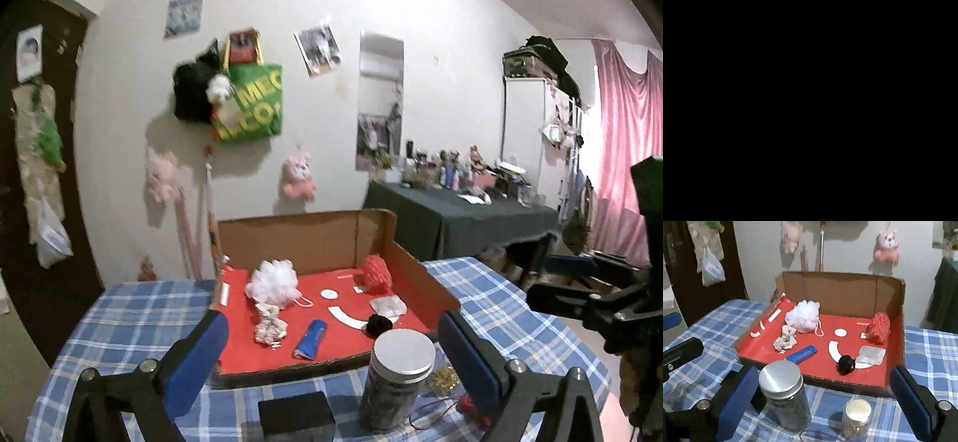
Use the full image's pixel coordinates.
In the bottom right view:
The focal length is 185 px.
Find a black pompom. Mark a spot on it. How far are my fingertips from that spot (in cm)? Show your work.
Where the fingertips would meet: at (824, 367), depth ≈ 12.9 cm
Black pompom: at (846, 364), depth ≈ 35.6 cm
Ahead = object depth - fingertip depth = 35.6 - 12.9 = 22.7 cm
Right of the fingertips ≈ 4.5 cm
Down from the fingertips ≈ 6.0 cm
Total distance = √(ahead² + right² + down²) = √(22.7² + 4.5² + 6.0²) = 23.9 cm
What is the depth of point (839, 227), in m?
1.27
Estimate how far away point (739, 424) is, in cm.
27.3
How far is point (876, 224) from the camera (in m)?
1.16
